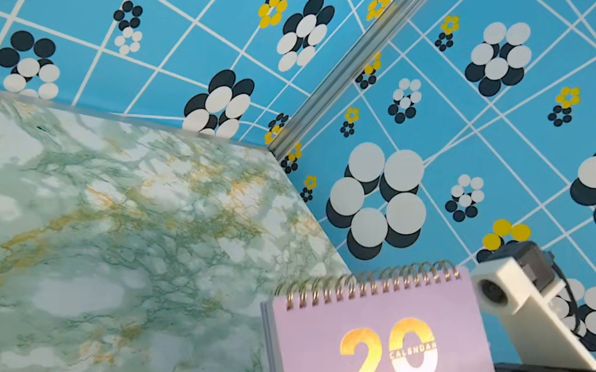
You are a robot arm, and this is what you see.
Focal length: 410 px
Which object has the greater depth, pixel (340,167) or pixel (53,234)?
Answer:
Of pixel (340,167) and pixel (53,234), the one with the larger depth is pixel (340,167).
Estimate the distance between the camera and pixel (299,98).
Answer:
From the look of it, pixel (299,98) is 935mm from the camera.
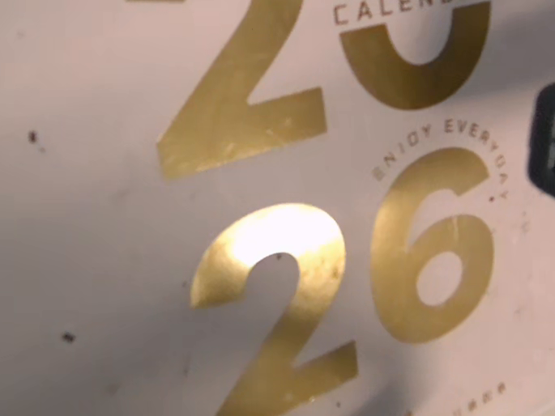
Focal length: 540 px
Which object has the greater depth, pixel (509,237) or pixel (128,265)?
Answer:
Of pixel (509,237) and pixel (128,265), the one with the larger depth is pixel (509,237).
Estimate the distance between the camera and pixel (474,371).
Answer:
From the look of it, pixel (474,371) is 128mm from the camera.
